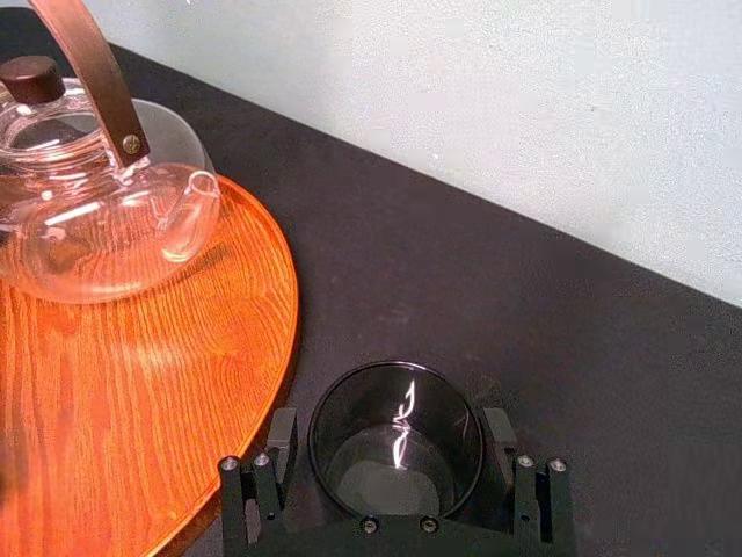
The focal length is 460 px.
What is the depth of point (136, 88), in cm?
48.6
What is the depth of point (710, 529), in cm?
20.3
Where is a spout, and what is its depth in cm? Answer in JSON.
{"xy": [194, 214], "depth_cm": 24.1}
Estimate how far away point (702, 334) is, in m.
0.275
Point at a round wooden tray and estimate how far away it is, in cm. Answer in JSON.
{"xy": [128, 395], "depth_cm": 24.1}
